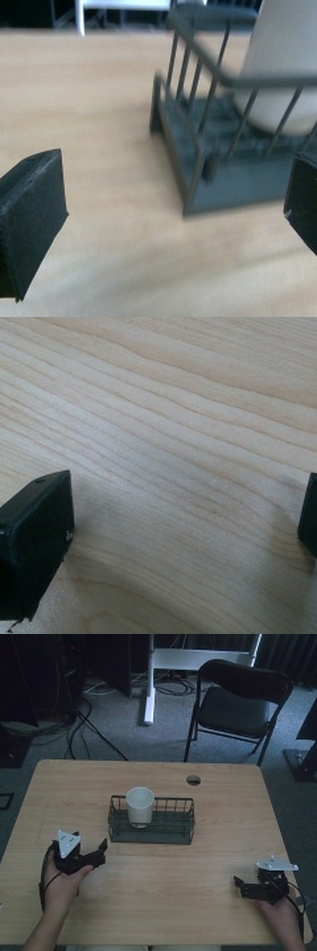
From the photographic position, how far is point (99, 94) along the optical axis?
0.291m

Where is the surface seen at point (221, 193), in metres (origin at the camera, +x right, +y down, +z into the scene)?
(0.042, 0.023, 0.193)

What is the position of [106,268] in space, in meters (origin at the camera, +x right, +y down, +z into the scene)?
(-0.030, 0.062, 0.161)

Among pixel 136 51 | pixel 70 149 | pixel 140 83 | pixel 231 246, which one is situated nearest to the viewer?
pixel 231 246

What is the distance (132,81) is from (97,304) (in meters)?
0.235

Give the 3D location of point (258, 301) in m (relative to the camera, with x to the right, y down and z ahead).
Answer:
(0.055, 0.079, 0.158)

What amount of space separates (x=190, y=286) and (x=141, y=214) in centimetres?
5.4

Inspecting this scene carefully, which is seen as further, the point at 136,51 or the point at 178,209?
the point at 136,51

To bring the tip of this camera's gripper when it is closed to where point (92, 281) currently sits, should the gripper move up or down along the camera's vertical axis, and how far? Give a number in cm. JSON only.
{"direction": "down", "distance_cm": 6.0}

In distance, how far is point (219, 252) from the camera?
17.7cm

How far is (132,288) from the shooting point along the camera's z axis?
0.508 feet

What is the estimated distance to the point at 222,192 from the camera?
194 mm

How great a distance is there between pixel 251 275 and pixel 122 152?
0.128m

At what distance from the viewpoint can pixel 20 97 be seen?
27.1cm

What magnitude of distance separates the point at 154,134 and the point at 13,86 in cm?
15.4

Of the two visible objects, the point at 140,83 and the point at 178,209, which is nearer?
the point at 178,209

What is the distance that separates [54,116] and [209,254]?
0.175 meters

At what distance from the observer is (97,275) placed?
15.7 centimetres

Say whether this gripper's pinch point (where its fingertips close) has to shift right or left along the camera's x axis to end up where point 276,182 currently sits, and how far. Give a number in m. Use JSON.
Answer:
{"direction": "right", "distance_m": 0.078}

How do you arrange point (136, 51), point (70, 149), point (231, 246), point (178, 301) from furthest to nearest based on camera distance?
point (136, 51) → point (70, 149) → point (231, 246) → point (178, 301)

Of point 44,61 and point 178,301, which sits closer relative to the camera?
point 178,301

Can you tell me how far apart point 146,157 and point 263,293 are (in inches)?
4.86

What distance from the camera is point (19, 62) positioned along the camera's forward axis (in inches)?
12.64

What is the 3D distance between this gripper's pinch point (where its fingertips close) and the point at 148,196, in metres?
0.091

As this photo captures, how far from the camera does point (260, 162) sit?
212mm

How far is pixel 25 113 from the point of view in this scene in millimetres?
254

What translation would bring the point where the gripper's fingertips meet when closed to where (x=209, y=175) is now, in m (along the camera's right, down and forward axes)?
(0.028, 0.003, 0.079)
